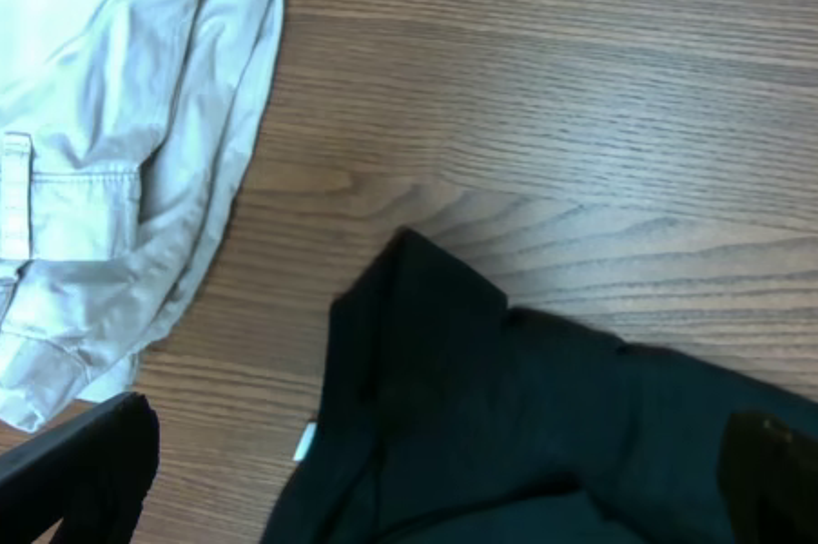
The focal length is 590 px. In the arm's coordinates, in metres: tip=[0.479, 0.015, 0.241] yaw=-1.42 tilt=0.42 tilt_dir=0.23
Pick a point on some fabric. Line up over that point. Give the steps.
Fabric: pixel (71, 11)
Spot straight below the gripper: (456, 260)
Offset right in the image: about -0.169 m
Offset up in the image: about 0.117 m
Image right, in the arm's axes = (cos(yaw), sin(yaw)) = (cos(-1.42), sin(-1.42)) = (0.150, -0.989)
Image up, in the arm's axes = (-sin(yaw), cos(yaw)) = (0.989, 0.150)
Move = offset right * image right + offset up * image up = -0.169 * (0.150, -0.989) + 0.117 * (0.989, 0.150) = (0.090, 0.185) m
Goal = tip + move = (0.479, 0.015) + (0.090, 0.185) = (0.569, 0.200) m
Distance to move = sqrt(0.090^2 + 0.185^2) = 0.206 m
Lined up before moving (within 0.02 m)? 0.206 >= 0.02, so no
